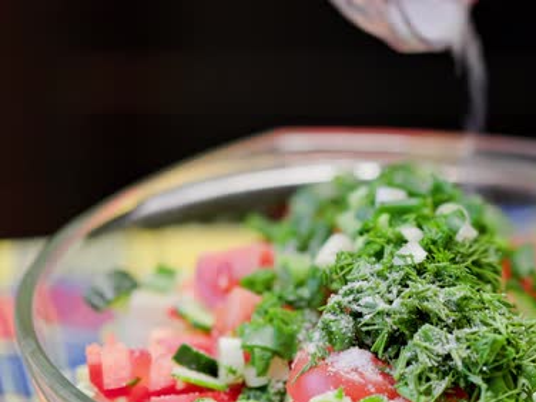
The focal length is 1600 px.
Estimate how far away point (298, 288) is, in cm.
60.3
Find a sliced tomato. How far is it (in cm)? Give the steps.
Position in the image: (341, 375)
Opposite edges: (290, 378), (389, 375)
Span in the image = √((389 − 290)² + (378 − 375)²) = 99 px
Real span ≈ 3.3 cm
Distance from the camera = focal length × real span ÷ span in the image = 1600 × 3.3 ÷ 99 = 53.3 cm
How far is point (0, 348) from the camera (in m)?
0.724
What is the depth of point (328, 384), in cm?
52.8
